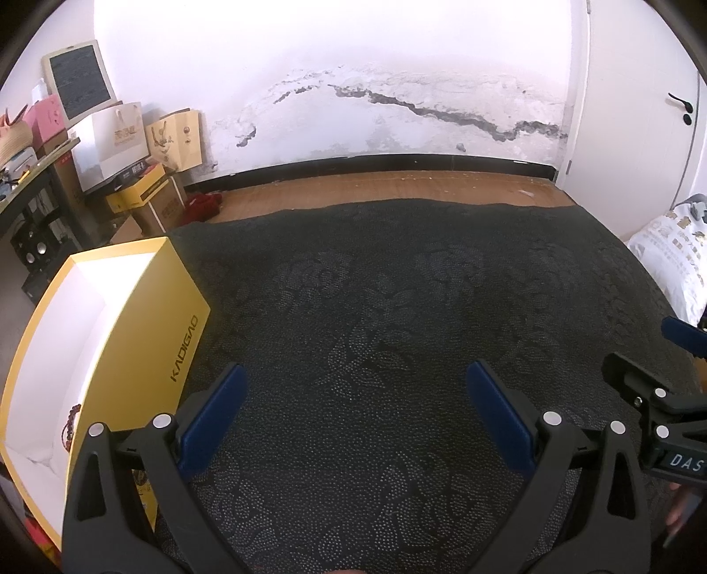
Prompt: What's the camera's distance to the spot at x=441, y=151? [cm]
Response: 136.6

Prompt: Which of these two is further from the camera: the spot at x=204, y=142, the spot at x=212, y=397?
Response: spot at x=204, y=142

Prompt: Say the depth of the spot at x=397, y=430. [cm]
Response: 18.7

